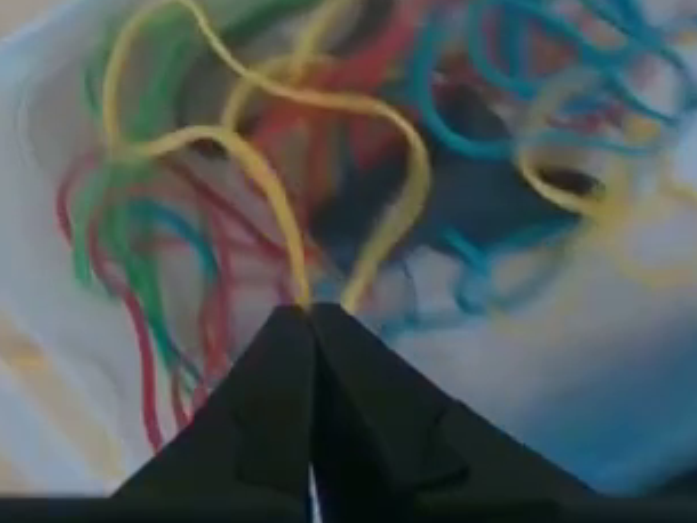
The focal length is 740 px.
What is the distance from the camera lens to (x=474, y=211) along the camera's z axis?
0.187m

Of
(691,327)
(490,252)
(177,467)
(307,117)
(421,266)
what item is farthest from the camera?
(691,327)

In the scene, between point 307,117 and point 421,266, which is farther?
point 421,266

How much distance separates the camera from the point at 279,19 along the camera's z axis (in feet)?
0.618

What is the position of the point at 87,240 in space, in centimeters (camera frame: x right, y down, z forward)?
(-7.3, -0.6, 20.2)

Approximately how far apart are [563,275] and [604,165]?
4.8 cm

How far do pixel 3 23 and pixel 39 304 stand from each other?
80 millimetres

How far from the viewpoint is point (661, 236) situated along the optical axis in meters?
0.238

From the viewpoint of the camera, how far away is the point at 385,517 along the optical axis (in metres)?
0.071

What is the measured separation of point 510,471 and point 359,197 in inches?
4.88

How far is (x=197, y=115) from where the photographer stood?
18.8 centimetres

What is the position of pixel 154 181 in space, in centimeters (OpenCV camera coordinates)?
(-5.2, -2.1, 19.5)

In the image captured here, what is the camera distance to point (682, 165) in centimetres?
23.0

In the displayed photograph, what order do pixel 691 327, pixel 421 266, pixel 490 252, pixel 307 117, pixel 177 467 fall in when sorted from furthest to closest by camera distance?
pixel 691 327 > pixel 421 266 > pixel 490 252 > pixel 307 117 > pixel 177 467

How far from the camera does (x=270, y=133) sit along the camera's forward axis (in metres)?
0.176

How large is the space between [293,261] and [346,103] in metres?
0.047

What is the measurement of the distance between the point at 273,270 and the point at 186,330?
3.3 centimetres

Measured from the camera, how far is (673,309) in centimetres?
24.9

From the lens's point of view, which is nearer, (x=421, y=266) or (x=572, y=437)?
(x=421, y=266)

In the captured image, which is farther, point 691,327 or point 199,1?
point 691,327

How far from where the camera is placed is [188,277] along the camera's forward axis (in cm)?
20.7

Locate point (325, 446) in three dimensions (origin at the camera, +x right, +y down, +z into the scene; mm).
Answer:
(-3, 22, 91)
